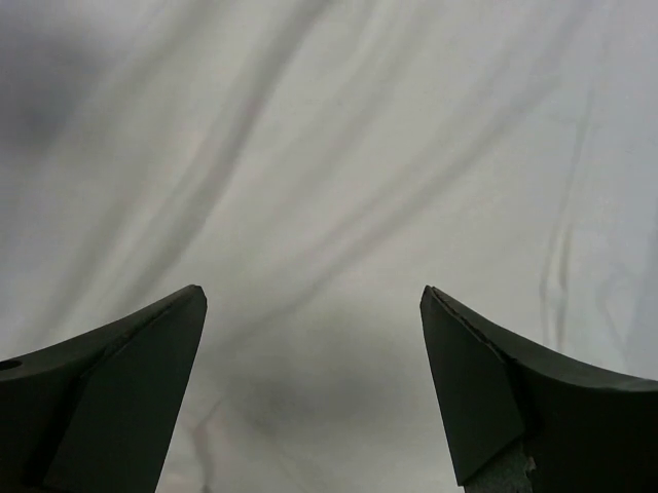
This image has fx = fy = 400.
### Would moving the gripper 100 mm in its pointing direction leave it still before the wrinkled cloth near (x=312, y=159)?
Yes.

